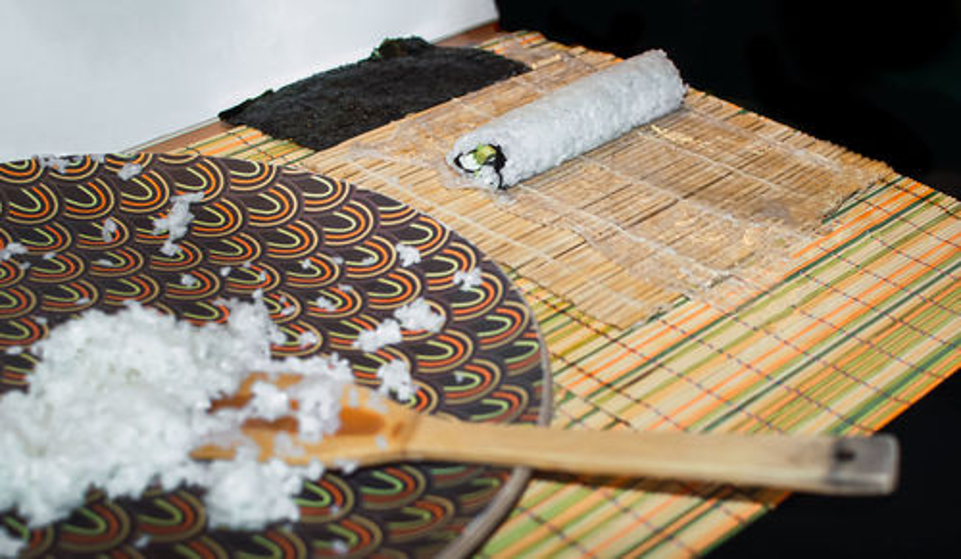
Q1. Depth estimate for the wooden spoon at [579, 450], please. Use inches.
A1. Estimated at 26.0 in.

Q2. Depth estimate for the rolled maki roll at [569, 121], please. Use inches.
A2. Estimated at 37.0 in.

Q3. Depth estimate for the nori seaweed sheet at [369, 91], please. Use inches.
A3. Estimated at 40.8 in.

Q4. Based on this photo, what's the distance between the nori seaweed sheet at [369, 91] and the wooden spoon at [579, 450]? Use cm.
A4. approx 43.7 cm

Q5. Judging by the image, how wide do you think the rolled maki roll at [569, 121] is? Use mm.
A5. Best guess: 40 mm.

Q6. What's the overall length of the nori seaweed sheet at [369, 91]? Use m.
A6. Looks like 0.198 m.

